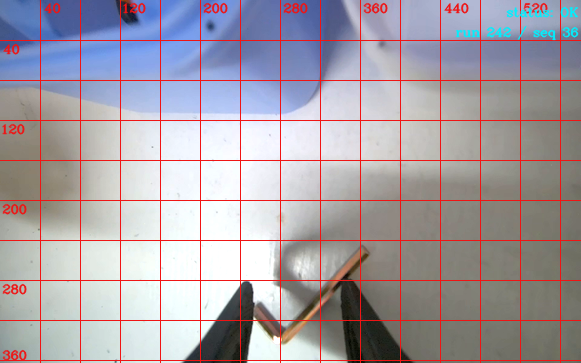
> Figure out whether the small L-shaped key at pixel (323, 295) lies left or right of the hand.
right
